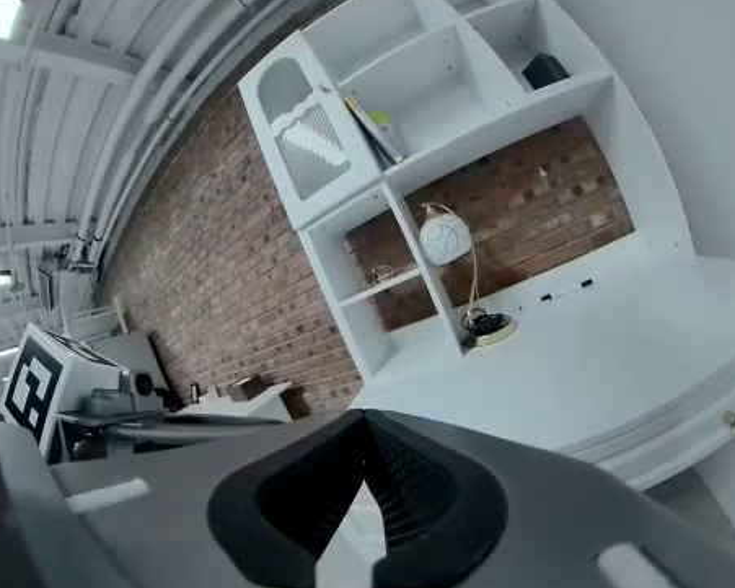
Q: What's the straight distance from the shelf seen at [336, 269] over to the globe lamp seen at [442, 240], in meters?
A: About 0.347 meters, straight-line.
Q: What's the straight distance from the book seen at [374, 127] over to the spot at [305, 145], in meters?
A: About 0.211 meters, straight-line.
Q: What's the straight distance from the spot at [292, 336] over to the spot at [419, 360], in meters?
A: About 0.712 meters, straight-line.
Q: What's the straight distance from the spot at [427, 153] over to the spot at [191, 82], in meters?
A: About 1.576 meters, straight-line.
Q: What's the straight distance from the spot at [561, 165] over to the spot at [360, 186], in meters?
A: About 0.705 meters, straight-line.
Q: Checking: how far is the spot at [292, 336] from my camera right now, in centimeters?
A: That's 119.1 centimeters.
